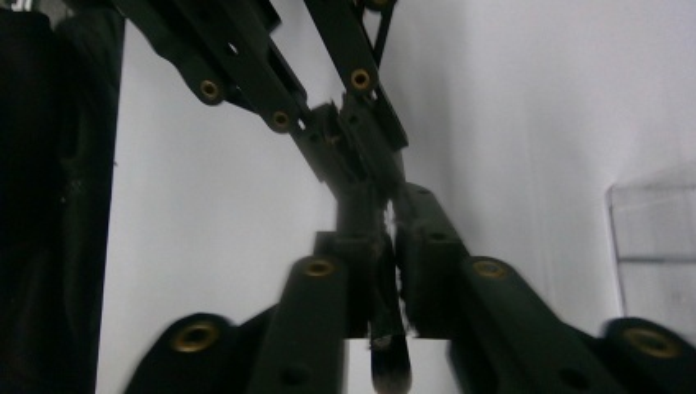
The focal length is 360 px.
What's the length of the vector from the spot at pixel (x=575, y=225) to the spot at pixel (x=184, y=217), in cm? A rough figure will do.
24 centimetres.
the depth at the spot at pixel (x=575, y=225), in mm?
203 millimetres.
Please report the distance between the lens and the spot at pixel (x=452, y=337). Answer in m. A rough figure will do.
0.07 metres.
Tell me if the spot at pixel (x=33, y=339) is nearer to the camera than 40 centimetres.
Yes.
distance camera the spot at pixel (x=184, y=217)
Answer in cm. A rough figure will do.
23 centimetres.
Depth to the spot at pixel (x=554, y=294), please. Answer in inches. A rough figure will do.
8 inches.
